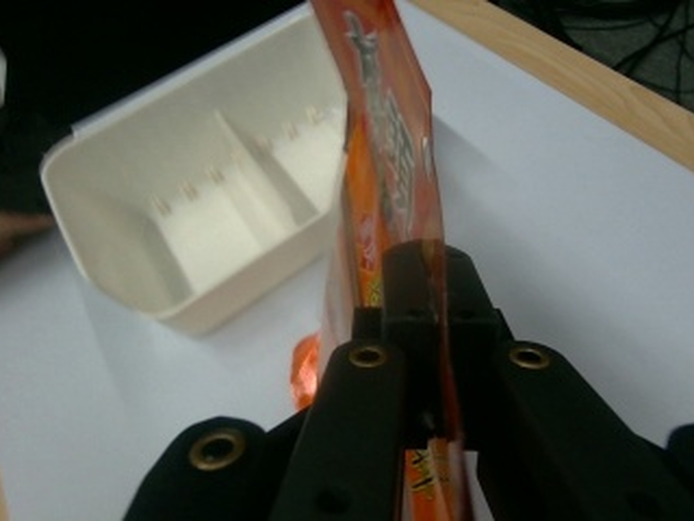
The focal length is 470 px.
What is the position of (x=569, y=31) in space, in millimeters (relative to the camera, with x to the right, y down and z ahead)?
(691, -711, 1416)

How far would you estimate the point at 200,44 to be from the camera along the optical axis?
4.137 ft

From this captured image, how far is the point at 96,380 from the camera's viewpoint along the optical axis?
1.126 feet

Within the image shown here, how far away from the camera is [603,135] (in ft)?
1.243

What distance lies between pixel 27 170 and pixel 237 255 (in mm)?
162

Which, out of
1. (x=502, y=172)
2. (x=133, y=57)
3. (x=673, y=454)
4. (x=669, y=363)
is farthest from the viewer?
(x=133, y=57)

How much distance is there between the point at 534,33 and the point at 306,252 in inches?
13.65

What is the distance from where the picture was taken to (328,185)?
0.399 metres

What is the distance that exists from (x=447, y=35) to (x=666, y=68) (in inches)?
45.77

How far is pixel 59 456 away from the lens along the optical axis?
12.63 inches

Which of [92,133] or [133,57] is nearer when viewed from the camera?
[92,133]

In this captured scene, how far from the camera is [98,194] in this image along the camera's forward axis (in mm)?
369

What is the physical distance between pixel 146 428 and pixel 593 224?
34.5 centimetres

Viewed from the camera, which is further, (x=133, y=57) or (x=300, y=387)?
(x=133, y=57)

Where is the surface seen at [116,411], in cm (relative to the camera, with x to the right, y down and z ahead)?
(-15.7, 10.3, 32.8)

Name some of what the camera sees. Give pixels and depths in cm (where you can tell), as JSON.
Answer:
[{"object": "orange packet", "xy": [387, 163]}, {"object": "tray", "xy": [185, 207], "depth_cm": 41.3}]

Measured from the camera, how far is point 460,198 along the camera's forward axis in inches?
14.82

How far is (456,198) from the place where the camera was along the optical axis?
1.238 ft
